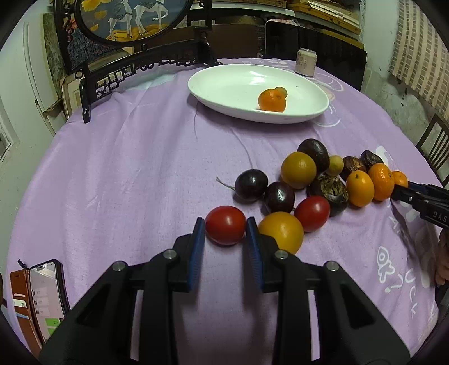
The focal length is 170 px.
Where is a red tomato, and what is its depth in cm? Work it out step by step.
Pixel: (226, 229)
Endpoints: (225, 205), (225, 246)
Span in the image = 246 - 205 = 41 px
True span ≈ 3.1 cm
Distance from the camera = focal length × true span / span in the image = 170 × 3.1 / 41 = 12.9 cm
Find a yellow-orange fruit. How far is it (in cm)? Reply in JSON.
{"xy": [298, 170], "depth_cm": 14.6}
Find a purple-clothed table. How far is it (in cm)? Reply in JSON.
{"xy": [118, 168], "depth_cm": 18.3}
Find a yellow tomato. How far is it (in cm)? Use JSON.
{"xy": [282, 232], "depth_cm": 10.7}
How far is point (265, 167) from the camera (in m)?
0.182
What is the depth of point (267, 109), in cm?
22.2
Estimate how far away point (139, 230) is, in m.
0.136
